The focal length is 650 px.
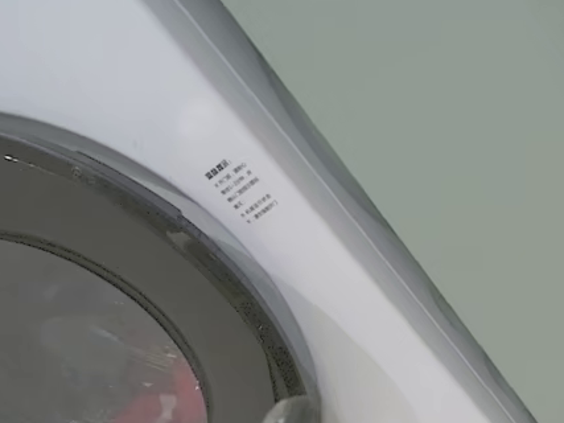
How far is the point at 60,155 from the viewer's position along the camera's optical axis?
51.4cm

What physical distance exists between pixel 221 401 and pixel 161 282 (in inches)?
4.86

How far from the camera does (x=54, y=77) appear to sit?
1.743 feet

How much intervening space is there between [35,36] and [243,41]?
138 millimetres

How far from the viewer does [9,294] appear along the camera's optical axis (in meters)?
0.64

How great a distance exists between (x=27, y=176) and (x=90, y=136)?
0.05 m

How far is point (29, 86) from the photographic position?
0.54 metres

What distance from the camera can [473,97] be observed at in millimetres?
491

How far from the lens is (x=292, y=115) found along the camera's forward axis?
0.53m

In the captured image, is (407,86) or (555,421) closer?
(407,86)

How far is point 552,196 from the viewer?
50.2cm

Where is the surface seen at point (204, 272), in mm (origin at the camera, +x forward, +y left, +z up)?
(524, 58, -48)

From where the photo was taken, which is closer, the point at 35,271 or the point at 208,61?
the point at 208,61

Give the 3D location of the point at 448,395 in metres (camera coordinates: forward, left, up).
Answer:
(0.563, -0.148, -0.165)

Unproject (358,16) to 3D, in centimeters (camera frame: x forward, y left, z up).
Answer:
(49.1, -5.6, 13.3)

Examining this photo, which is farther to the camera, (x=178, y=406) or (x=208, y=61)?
(x=178, y=406)

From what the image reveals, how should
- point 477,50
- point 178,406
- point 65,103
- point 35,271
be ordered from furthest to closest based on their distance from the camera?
point 178,406, point 35,271, point 65,103, point 477,50

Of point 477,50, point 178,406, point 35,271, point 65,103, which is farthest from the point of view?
point 178,406

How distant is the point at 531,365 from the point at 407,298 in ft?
0.45

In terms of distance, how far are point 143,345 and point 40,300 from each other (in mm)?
95

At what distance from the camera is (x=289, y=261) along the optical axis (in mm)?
545

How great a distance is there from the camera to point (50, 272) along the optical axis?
614 mm

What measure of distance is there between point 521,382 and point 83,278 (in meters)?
0.40
